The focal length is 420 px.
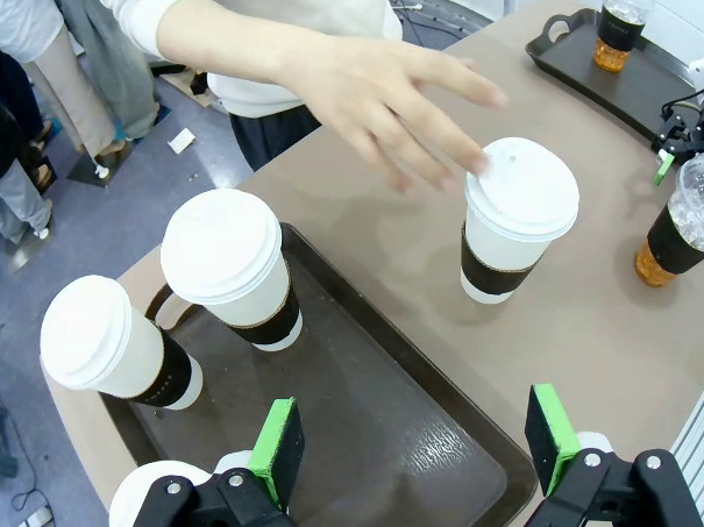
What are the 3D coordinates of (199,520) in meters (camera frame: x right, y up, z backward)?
(-0.036, -0.061, -0.082)

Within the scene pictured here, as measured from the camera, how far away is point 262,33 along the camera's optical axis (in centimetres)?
31.6

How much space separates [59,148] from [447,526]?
2.657 meters

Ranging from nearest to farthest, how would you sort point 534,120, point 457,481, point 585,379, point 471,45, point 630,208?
1. point 457,481
2. point 585,379
3. point 630,208
4. point 534,120
5. point 471,45

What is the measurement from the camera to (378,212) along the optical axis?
489 mm

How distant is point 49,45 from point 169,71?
101.7cm

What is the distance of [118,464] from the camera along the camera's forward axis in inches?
14.84

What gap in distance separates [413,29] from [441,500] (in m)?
2.453

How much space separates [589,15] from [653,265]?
58.3 cm

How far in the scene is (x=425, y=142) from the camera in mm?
534

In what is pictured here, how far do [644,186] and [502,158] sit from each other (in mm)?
334

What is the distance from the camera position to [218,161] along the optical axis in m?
1.767

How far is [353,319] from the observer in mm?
426

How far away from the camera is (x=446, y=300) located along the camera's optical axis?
0.431m

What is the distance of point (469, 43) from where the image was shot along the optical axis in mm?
634

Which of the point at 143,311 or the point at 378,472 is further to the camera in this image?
the point at 143,311

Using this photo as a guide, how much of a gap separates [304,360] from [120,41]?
177.4 cm

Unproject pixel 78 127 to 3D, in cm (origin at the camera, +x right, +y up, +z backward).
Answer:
(-125.5, 63.4, -158.7)

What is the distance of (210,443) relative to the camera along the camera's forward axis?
380mm

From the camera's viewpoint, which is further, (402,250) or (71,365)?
(402,250)

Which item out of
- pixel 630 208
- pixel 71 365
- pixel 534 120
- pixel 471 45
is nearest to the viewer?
pixel 71 365

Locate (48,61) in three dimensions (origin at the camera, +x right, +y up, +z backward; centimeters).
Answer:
(-121.0, 81.9, -123.2)

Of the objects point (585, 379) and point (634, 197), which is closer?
point (585, 379)
